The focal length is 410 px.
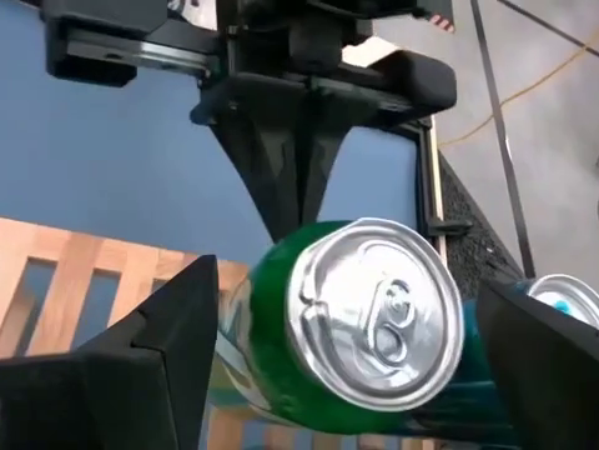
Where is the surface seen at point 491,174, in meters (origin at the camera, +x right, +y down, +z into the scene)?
(0.941, -0.248, 1.909)

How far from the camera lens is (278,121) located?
0.578 feet

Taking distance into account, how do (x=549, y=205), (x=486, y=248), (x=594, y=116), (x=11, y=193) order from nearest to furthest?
1. (x=11, y=193)
2. (x=486, y=248)
3. (x=549, y=205)
4. (x=594, y=116)

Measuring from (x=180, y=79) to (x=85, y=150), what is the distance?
13.2 cm

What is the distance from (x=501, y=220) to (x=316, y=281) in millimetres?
1942

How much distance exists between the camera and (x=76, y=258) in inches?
7.82

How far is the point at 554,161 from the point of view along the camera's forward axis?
2.173 meters

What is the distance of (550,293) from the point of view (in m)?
0.121

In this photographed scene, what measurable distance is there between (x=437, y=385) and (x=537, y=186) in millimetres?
2276

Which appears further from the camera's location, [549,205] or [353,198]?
[549,205]

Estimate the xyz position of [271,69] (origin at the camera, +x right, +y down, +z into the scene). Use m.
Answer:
(-0.011, -0.064, 0.168)

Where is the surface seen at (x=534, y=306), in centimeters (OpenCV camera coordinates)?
(5.0, 1.8, 8.2)

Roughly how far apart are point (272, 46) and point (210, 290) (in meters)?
0.116

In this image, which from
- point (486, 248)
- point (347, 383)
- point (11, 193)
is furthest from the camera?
point (486, 248)

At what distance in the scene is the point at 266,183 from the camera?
18.1cm

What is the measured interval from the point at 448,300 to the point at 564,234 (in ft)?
7.445

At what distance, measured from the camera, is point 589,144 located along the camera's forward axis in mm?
2411

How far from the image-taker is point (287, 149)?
17.9 cm

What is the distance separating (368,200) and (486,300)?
395 millimetres

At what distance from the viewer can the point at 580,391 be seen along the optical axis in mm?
64

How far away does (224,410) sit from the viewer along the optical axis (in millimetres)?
189

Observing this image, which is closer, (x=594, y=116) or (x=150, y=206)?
(x=150, y=206)

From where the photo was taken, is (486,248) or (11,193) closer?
(11,193)
